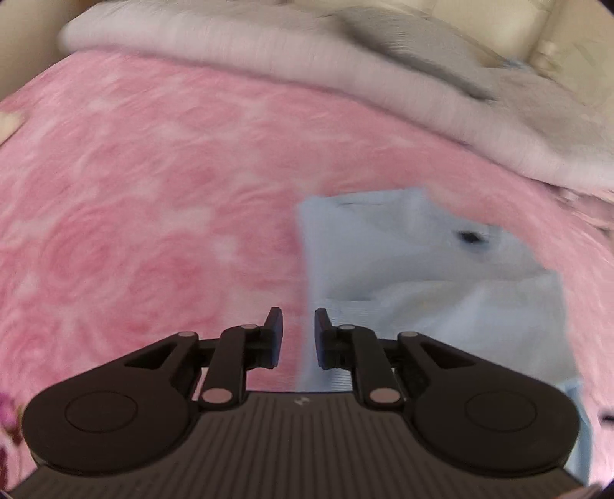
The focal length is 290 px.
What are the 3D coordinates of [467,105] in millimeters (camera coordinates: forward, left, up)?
(487, -362, 307)

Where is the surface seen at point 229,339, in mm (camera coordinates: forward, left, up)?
(92, 24, -31)

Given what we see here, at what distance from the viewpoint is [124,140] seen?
0.321m

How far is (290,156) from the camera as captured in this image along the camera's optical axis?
0.368 meters

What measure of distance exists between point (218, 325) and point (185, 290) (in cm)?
4.2

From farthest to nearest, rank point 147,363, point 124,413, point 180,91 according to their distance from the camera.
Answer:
point 180,91, point 147,363, point 124,413

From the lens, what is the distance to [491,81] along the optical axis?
1.822 feet

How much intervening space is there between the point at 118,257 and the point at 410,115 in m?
0.561

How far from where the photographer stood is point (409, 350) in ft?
0.268

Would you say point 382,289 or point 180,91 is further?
point 180,91

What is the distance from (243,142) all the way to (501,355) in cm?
40.6

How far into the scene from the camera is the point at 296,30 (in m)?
0.454

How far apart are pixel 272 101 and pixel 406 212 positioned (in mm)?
293

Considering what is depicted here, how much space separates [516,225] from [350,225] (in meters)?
0.390

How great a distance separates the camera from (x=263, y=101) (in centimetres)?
44.2

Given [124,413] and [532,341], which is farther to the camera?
[532,341]

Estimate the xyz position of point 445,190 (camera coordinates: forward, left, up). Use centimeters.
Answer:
(41.8, -23.5, 9.4)

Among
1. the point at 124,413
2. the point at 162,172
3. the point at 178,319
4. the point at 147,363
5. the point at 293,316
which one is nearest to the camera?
the point at 124,413

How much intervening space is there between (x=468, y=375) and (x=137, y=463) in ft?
0.261

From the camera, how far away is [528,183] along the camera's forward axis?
1.843ft

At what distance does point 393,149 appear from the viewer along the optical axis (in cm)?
44.2

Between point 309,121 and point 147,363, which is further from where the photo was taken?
point 309,121

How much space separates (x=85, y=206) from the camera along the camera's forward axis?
24.7cm
